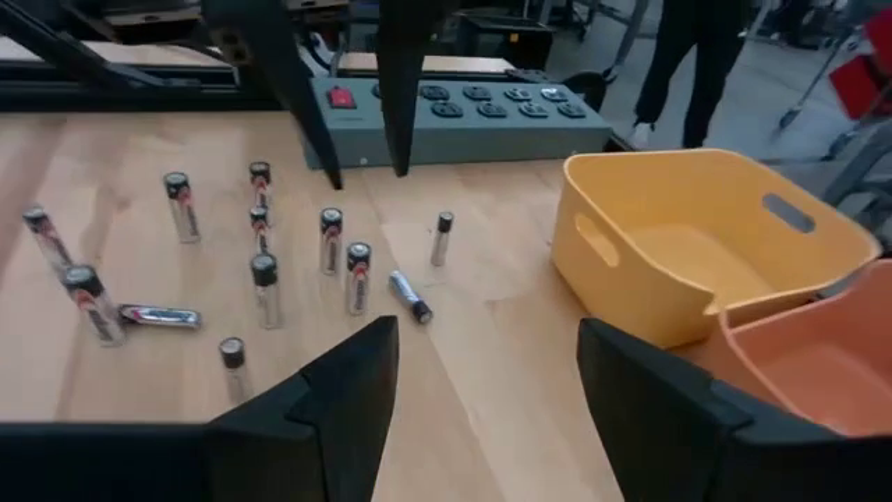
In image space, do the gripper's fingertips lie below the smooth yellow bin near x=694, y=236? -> yes
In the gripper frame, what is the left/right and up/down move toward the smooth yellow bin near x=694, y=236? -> 8.5 inches right, 3.0 inches down
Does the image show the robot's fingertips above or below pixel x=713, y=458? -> above
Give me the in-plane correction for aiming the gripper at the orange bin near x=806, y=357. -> 9.5 inches right, 4.9 inches down
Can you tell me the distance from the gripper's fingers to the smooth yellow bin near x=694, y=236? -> 14.8 inches
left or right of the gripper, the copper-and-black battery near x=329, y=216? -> left
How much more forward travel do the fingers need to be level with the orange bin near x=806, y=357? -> 6.9 inches
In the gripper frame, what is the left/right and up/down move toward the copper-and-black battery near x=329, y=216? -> 3.3 inches left, 0.9 inches down
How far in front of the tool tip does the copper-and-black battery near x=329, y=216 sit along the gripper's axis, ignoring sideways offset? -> 6.8 inches
